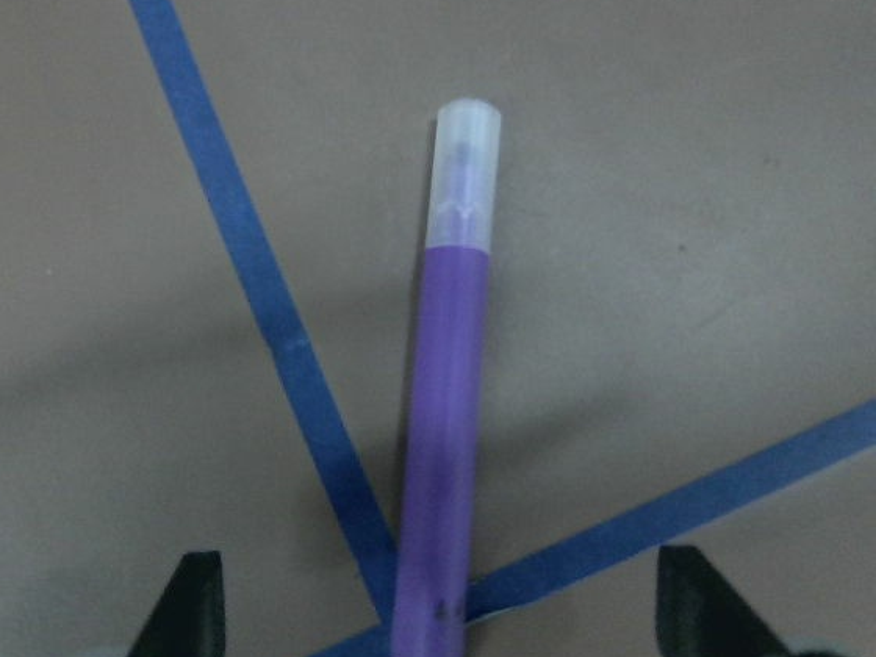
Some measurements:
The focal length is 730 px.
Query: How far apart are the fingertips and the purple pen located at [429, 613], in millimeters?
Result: Around 10 millimetres
